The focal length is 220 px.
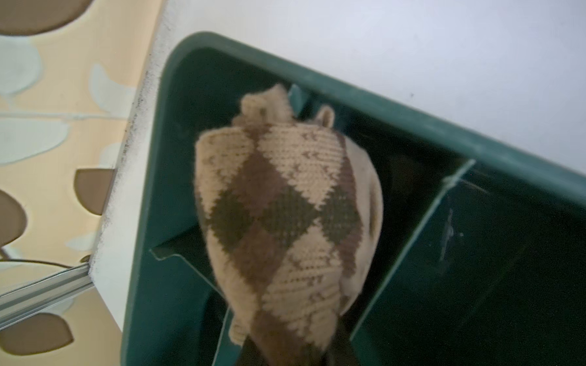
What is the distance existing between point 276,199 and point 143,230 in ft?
0.365

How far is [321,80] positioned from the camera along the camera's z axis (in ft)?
0.230

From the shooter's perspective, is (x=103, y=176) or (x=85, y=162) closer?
(x=85, y=162)

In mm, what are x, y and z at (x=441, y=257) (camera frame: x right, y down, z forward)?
(90, 42, 130)

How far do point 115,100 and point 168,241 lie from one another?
225 mm

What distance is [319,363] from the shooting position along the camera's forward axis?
0.060 meters

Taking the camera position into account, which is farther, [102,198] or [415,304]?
[102,198]

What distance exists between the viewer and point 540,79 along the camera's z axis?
105 millimetres

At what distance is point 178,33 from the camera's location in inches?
8.47

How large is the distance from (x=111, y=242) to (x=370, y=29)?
0.412 m

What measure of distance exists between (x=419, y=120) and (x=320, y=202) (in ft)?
0.118

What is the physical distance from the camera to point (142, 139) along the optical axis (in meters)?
0.264

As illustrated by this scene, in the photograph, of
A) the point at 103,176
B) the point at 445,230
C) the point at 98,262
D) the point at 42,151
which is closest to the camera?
the point at 445,230

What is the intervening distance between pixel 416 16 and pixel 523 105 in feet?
0.238

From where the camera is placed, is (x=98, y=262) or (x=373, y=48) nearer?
(x=373, y=48)

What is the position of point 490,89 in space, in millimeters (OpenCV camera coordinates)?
(106, -47, 114)

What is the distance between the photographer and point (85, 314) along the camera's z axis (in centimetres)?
40.0

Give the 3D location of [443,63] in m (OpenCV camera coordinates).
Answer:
(0.086, -0.064, 0.122)

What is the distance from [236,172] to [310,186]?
2.2cm

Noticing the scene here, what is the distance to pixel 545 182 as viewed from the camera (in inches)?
2.05

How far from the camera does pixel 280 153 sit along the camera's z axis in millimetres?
65

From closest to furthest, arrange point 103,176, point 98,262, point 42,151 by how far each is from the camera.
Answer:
1. point 42,151
2. point 103,176
3. point 98,262

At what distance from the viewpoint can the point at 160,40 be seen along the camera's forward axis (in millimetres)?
231
